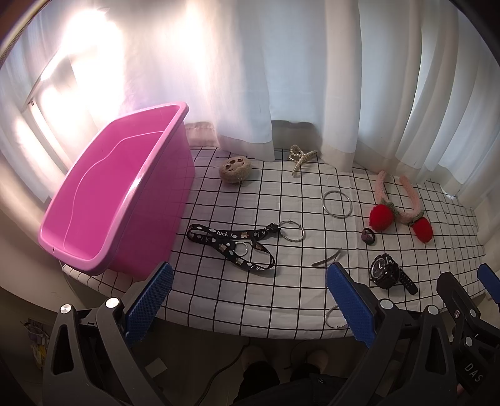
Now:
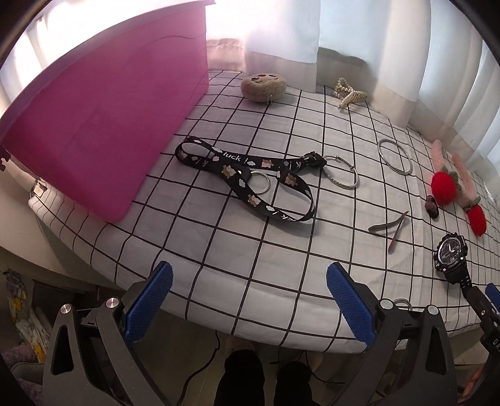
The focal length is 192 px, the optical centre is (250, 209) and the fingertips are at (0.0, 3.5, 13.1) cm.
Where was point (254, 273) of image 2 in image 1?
[245, 300]
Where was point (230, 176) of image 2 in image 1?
[224, 250]
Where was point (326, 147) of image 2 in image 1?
[282, 214]
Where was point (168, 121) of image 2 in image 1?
[174, 207]
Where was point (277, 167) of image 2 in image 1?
[250, 237]
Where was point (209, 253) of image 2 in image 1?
[220, 293]
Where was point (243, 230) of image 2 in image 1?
[236, 279]
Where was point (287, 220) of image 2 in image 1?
[260, 270]
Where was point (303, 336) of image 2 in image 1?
[278, 330]
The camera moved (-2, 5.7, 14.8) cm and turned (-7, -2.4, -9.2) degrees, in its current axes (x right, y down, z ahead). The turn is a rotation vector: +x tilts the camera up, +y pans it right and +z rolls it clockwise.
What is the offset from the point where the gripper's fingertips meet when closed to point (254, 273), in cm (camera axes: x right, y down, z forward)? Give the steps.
Match in image 1: (245, 300)
Lens distortion: too large to triangulate
Estimated depth ≈ 16.6 cm
Right of the camera ≈ 0.4 cm
Down from the camera ≈ 5.8 cm
Offset = (right, down, depth) - fingertips = (0.4, 5.8, 16.6) - (0.0, 3.5, 13.1) = (0.4, 2.3, 3.5) cm
Between the fingers? no
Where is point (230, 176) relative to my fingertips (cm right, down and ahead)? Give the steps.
Match in image 1: (224, 250)
Lens distortion: small
With the camera's turn undone = (224, 250) rotated by (7, 2.4, 9.2) degrees = (228, 222)
Disparity in y = 222 - 176 = 46 px
Pixels from centre = 222 - 209 = 13 px
Depth = (focal length · move down - pixels from centre · move ahead) / disparity = (192 · 5.7 - 13 · 14.8) / 46 = (1094.4 - 192.4) / 46 = 902 / 46 = 19.6 cm
Right of the camera = (x - centre x) · depth / focal length = (230 - 250) · 19.6 / 192 = -2.0 cm
Down from the camera = (y - centre y) · depth / focal length = (176 - 209) · 19.6 / 192 = -3.4 cm
Offset = (right, down, depth) - fingertips = (-2.0, -3.4, 19.6) - (0.0, 3.5, 13.1) = (-2.0, -6.9, 6.5) cm
Between the fingers? no
